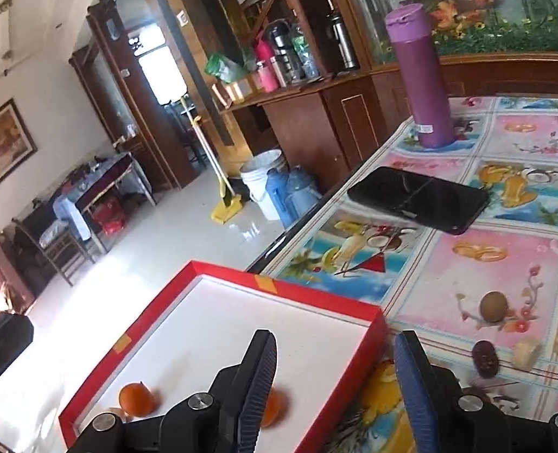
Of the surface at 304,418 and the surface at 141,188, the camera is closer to the surface at 304,418.
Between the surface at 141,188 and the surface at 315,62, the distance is 2.91 metres.
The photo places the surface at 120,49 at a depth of 3.00 metres.
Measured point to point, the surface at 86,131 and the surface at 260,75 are 3.83 metres apart.
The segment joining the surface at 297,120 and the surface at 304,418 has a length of 1.57 metres.
